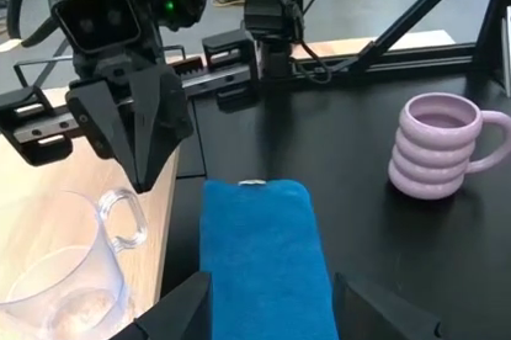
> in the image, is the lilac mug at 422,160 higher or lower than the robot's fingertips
higher
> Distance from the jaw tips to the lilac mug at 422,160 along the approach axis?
35.6 cm
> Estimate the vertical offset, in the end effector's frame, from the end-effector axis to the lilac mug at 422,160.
down by 3.4 cm
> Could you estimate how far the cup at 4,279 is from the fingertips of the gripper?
16.1 cm
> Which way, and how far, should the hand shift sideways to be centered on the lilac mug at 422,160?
right by 20.0 cm
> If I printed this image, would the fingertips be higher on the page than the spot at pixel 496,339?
yes
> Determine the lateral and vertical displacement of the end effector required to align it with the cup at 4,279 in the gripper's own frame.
left by 13.1 cm, down by 4.2 cm
